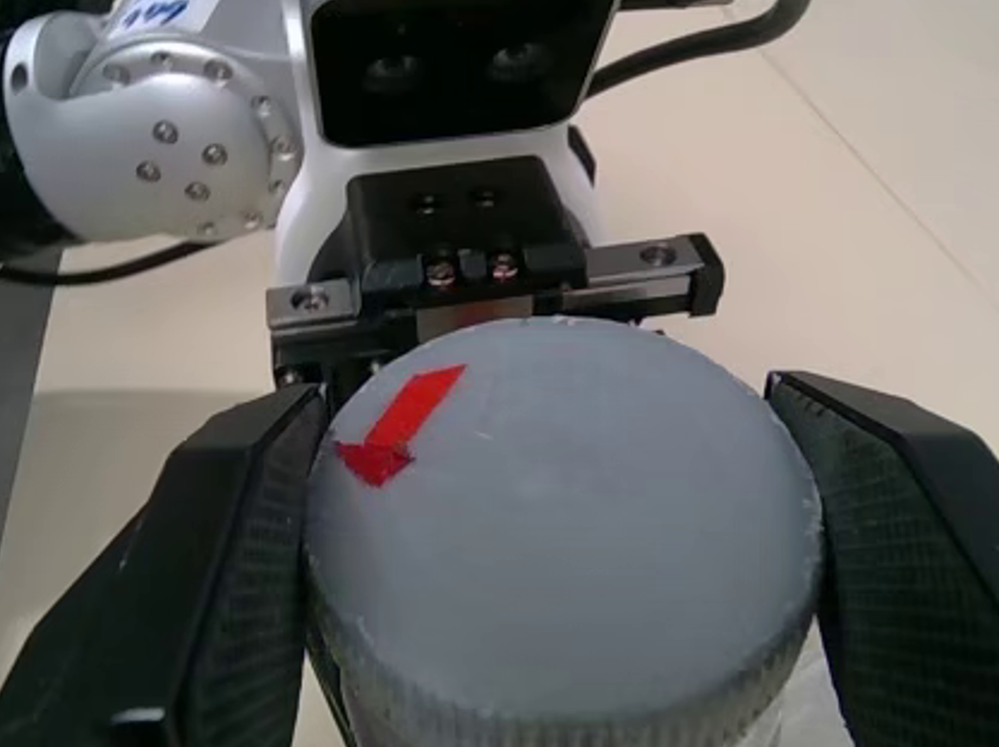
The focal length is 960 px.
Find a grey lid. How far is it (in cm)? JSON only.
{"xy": [571, 599], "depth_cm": 7.7}
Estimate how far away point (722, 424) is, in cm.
9.0
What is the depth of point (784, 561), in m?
0.080
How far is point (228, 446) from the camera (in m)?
0.082
